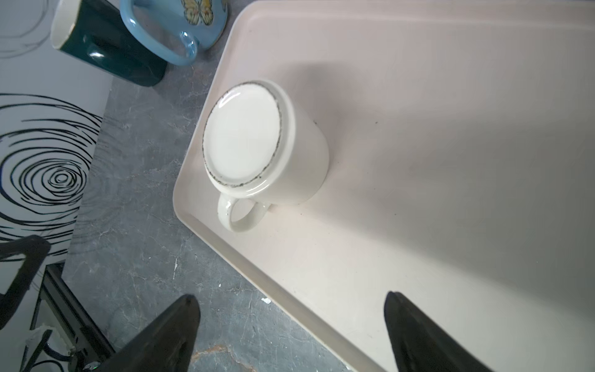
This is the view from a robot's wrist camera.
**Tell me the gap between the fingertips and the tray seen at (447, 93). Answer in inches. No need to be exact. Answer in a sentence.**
From the fingertips, the distance to the tray seen at (447, 93) comes to 7 inches.

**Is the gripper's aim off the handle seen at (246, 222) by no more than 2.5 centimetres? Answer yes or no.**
no

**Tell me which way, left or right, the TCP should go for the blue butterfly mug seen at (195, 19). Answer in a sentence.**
For alignment with the blue butterfly mug seen at (195, 19), the direction of travel is left.

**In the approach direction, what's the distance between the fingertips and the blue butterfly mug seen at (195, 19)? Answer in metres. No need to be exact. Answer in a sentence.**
Looking down the gripper's axis, the fingertips are behind the blue butterfly mug seen at (195, 19) by 0.26 metres.

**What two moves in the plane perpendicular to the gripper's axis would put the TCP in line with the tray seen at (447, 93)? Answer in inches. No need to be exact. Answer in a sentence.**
The sideways and vertical offset from the gripper's axis to the tray seen at (447, 93) is 5 inches right and 3 inches up.

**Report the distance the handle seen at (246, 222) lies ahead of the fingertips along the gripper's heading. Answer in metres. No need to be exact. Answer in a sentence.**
Only counting the approach direction, the handle seen at (246, 222) is forward of the fingertip plane by 0.11 metres.

